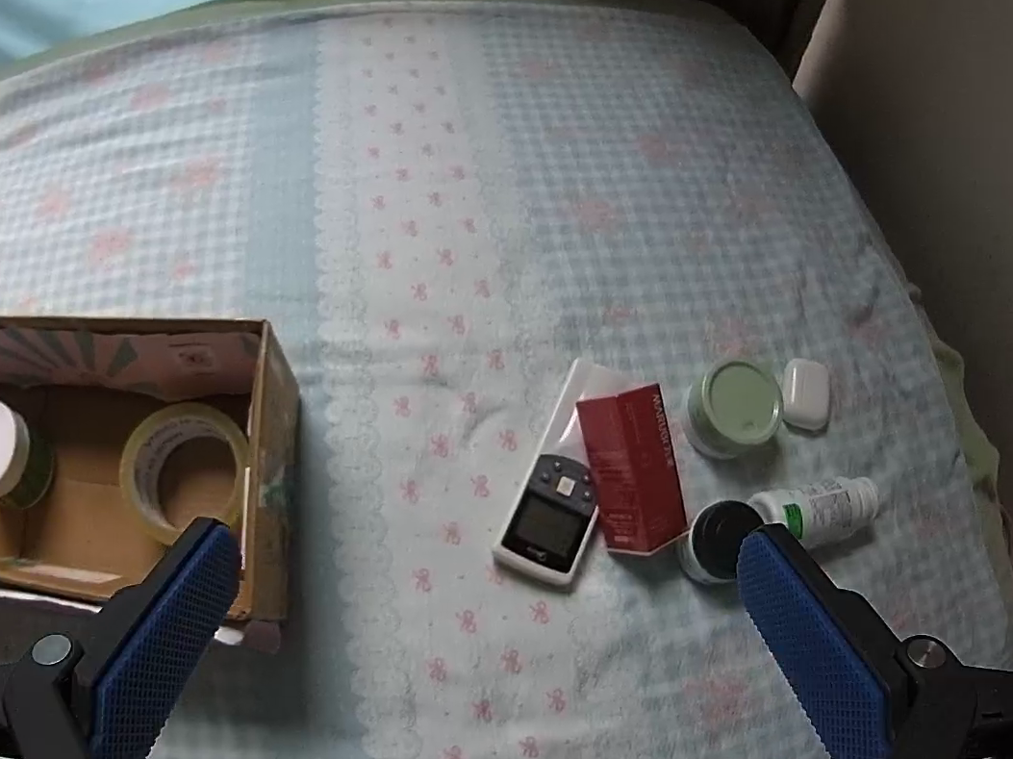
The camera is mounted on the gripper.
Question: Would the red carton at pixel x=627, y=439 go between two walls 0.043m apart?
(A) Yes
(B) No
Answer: (B)

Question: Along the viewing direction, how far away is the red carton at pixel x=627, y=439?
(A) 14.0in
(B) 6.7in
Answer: (A)

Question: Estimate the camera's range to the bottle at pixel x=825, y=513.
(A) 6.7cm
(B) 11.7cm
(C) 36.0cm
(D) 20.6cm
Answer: (C)

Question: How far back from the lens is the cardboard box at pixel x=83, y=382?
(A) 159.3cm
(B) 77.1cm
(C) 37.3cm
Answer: (C)

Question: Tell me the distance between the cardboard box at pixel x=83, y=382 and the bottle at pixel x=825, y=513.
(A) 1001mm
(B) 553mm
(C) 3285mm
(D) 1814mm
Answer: (B)

